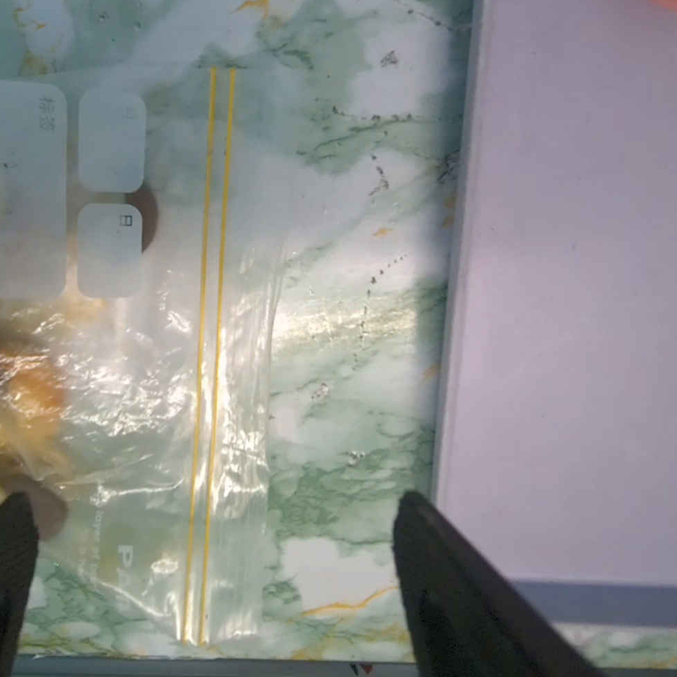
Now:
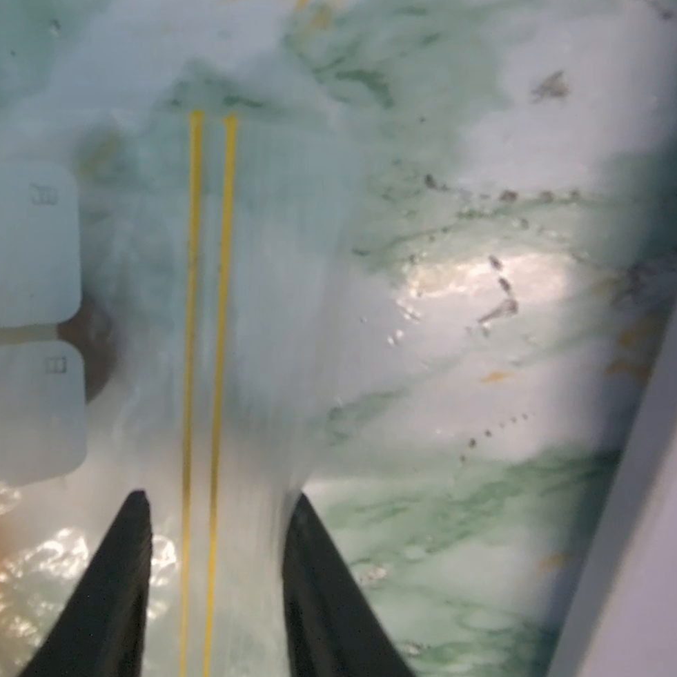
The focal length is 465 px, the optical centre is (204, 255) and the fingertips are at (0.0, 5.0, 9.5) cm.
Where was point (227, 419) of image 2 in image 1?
[226, 270]
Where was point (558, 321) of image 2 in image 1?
[411, 193]
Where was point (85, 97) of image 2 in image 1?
[152, 62]
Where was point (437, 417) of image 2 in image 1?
[351, 262]
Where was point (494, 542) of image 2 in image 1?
[395, 358]
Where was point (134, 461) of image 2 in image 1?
[168, 296]
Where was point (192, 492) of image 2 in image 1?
[204, 323]
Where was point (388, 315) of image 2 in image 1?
[318, 192]
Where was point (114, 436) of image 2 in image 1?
[157, 276]
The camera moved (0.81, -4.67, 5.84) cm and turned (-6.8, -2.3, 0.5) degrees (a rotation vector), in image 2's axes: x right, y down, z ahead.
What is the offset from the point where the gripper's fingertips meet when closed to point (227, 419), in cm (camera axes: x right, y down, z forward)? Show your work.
Match in image 1: (226, 270)
Lens distortion: small
Without the rotation = (226, 270) rotated by (6.8, 2.3, -0.5) degrees = (245, 214)
Shift in y = 214 - 419 = -205 px
Pixels from centre = 214 - 255 = -41 px
Depth = (focal length × move down - pixels from centre × move ahead) / shift = (465 × (-4.67) - (-41) × 5.84) / (-205) = (-2171.55 - (-239.44)) / (-205) = -1932.11 / (-205) = 9.4 cm
Right of the camera ≈ 0.5 cm
Down from the camera ≈ 3.1 cm
From the fingertips = (right, down, depth) - fingertips = (0.5, 3.1, 9.4) - (0.0, 5.0, 9.5) = (0.5, -1.9, -0.1) cm
Between the fingers? maybe
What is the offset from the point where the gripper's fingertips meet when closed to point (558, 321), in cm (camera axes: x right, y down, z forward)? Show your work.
Match in image 1: (411, 193)
Lens distortion: small
Without the rotation = (411, 193) rotated by (6.8, 2.3, -0.5) degrees = (438, 132)
Shift in y = 132 - 321 = -189 px
Pixels from centre = 132 - 255 = -123 px
Depth = (focal length × move down - pixels from centre × move ahead) / shift = (465 × (-4.67) - (-123) × 5.84) / (-189) = (-2171.55 - (-718.32)) / (-189) = -1453.23 / (-189) = 7.7 cm
Right of the camera = (x - centre x) × depth / focal length = (558 - 204) × 7.7 / 465 = 5.9 cm
Down from the camera = (y - centre y) × depth / focal length = (321 - 255) × 7.7 / 465 = 1.1 cm
From the fingertips = (right, down, depth) - fingertips = (5.9, 1.1, 7.7) - (0.0, 5.0, 9.5) = (5.9, -3.9, -1.8) cm
Between the fingers? no
